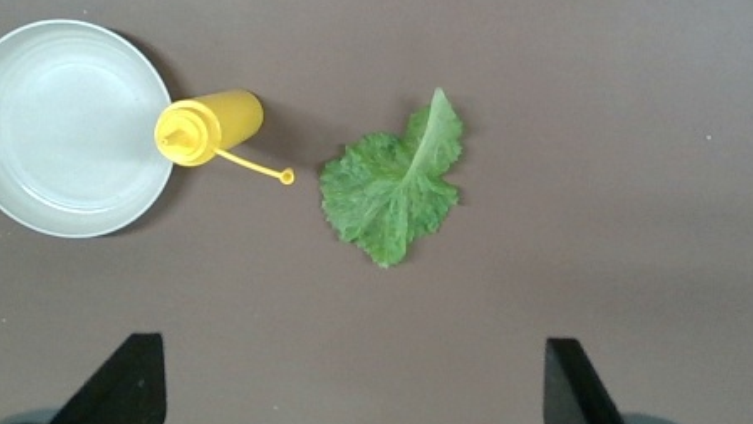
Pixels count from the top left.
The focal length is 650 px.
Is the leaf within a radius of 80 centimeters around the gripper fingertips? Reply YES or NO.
YES.
